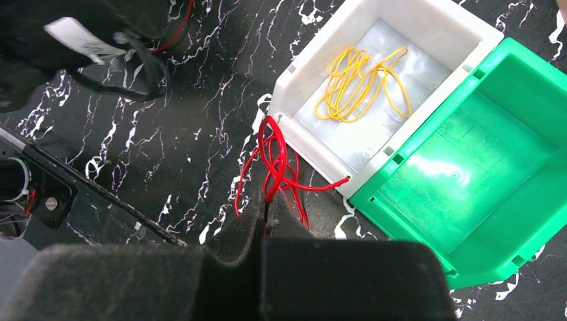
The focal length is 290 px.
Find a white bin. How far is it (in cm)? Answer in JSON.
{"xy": [449, 39], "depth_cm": 25.6}
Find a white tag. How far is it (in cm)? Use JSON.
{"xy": [65, 29], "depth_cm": 19.4}
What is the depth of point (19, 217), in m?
0.442
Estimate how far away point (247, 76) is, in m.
0.358
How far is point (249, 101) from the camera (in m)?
0.355
